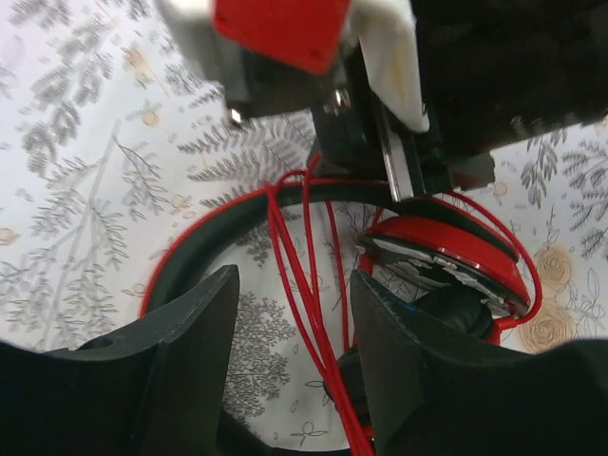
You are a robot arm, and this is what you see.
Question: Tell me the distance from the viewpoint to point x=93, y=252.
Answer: approx. 21.7 cm

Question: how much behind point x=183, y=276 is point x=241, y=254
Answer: approx. 3.7 cm

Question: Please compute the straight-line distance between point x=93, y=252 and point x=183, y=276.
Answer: approx. 6.8 cm

